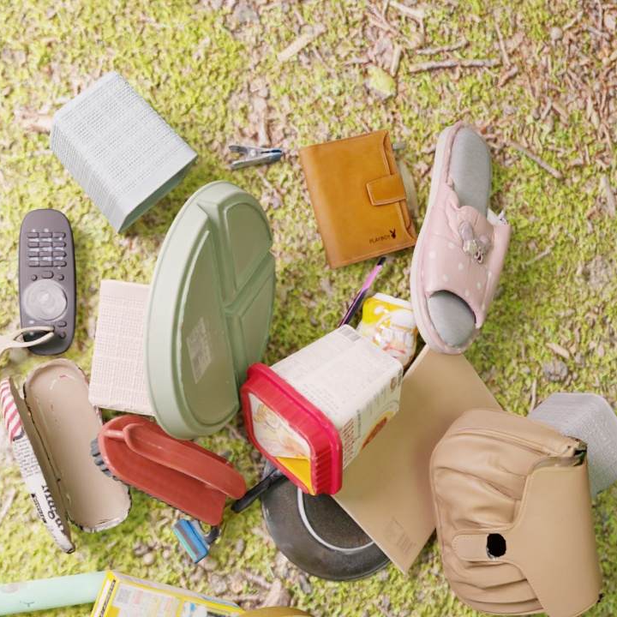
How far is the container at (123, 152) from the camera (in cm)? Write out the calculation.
Opposite edges: (76, 96), (159, 200)
Real span across the line of sight ≈ 12.4 cm
Apparent span = sqrt((159 - 76)^2 + (200 - 96)^2) = 133 px
Focal length ≈ 790 px
Depth = focal length * real span / apparent span = 790 * 12.4 / 133 = 73.7 cm
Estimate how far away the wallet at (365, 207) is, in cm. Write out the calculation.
Opposite edges: (347, 138), (379, 256)
Real span across the line of sight ≈ 13.0 cm
Apparent span = sqrt((379 - 347)^2 + (256 - 138)^2) = 122 px
Depth = focal length * real span / apparent span = 790 * 13.0 / 122 = 84.2 cm
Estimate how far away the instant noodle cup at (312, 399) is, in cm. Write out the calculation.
Opposite edges: (369, 338), (275, 466)
Real span across the line of sight ≈ 14.7 cm
Apparent span = sqrt((369 - 275)^2 + (466 - 338)^2) = 159 px
Depth = focal length * real span / apparent span = 790 * 14.7 / 159 = 73.0 cm
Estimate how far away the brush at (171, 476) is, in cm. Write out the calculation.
Opposite edges: (102, 426), (242, 496)
Real span across the line of sight ≈ 13.9 cm
Apparent span = sqrt((242 - 102)^2 + (496 - 426)^2) = 157 px
Depth = focal length * real span / apparent span = 790 * 13.9 / 157 = 69.9 cm
